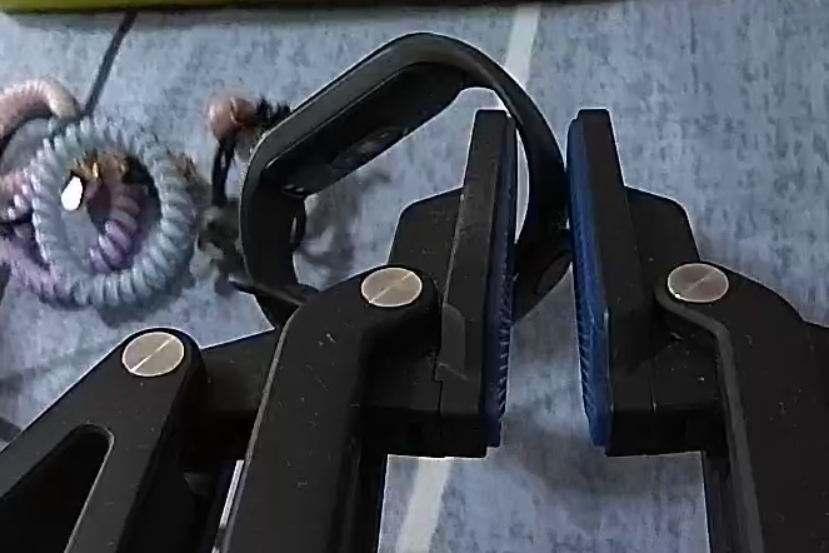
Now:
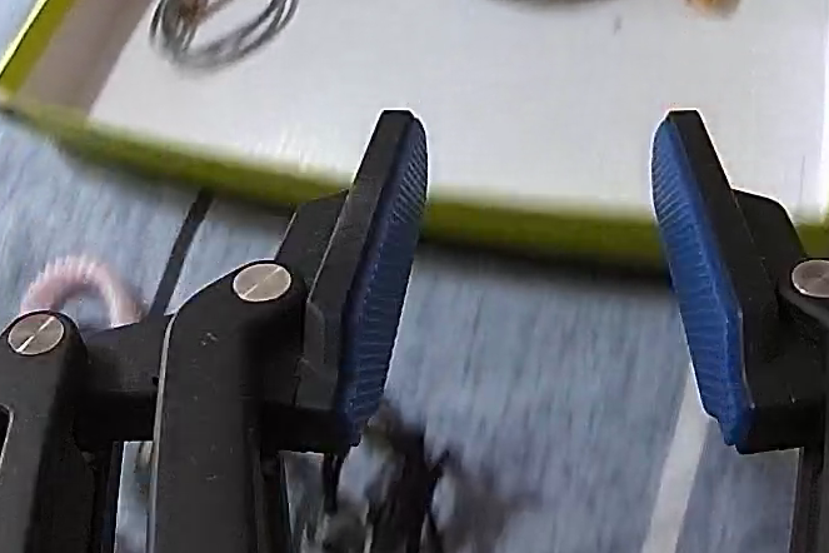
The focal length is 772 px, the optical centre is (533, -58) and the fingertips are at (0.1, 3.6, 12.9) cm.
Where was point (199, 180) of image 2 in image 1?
[127, 5]
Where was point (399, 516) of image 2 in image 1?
[263, 192]
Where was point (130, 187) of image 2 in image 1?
[70, 24]
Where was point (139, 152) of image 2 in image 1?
out of view
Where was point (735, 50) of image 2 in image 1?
out of view
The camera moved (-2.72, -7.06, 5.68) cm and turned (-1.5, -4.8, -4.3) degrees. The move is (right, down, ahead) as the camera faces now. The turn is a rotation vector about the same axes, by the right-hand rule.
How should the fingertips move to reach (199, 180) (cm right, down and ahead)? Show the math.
Match in image 1: (127, 5)
Lens distortion: too large to triangulate
Depth ≈ 21.3 cm
Right of the camera ≈ -10.3 cm
Down from the camera ≈ 7.3 cm
From the fingertips = (right, down, depth) - fingertips = (-10.3, 7.3, 21.3) - (0.1, 3.6, 12.9) = (-10.4, 3.7, 8.4) cm
Would the fingertips close on that exact spot? no
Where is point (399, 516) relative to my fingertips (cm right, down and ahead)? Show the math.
Match in image 1: (263, 192)
Lens distortion: too large to triangulate
Depth ≈ 12.8 cm
Right of the camera ≈ -2.8 cm
Down from the camera ≈ 12.1 cm
From the fingertips = (right, down, depth) - fingertips = (-2.8, 12.1, 12.8) - (0.1, 3.6, 12.9) = (-2.9, 8.5, -0.1) cm
Would the fingertips close on that exact spot? no
